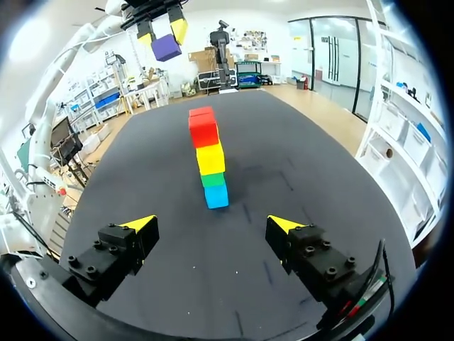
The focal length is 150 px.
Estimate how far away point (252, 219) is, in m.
0.193
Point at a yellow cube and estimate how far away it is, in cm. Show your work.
Position in the image: (210, 156)
Edges: (208, 146), (213, 174)
Span in pixels = √((213 - 208)² + (174 - 146)²) = 28 px
True span ≈ 3.3 cm
Distance = focal length · true span / span in pixels = 150 · 3.3 / 28 = 17.7 cm
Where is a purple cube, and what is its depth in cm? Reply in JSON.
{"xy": [166, 49], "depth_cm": 14.1}
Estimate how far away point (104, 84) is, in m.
2.892
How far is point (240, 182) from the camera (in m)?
0.248
